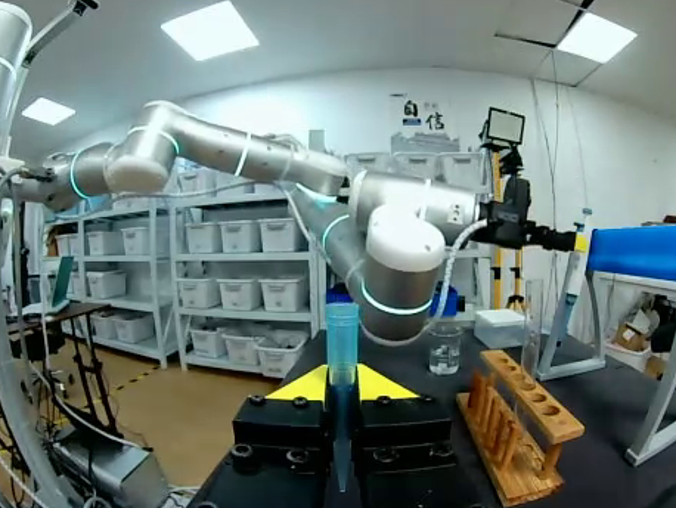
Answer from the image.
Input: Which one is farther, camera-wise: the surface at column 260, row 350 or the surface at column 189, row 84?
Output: The surface at column 189, row 84.
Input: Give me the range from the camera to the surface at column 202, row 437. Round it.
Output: About 1.4 m.
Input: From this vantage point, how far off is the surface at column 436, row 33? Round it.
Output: About 1.9 m.
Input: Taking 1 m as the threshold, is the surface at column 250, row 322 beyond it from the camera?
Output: Yes.
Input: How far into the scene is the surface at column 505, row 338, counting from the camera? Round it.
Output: About 0.6 m.
